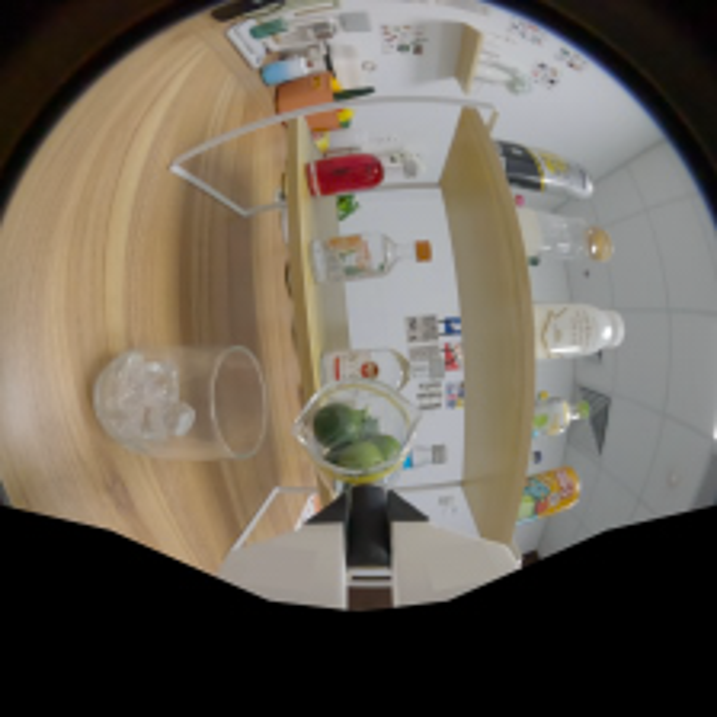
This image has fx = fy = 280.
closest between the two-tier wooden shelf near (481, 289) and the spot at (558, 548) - The two-tier wooden shelf near (481, 289).
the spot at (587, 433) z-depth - 65.2 inches.
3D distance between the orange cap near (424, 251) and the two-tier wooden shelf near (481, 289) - 3.7 inches.
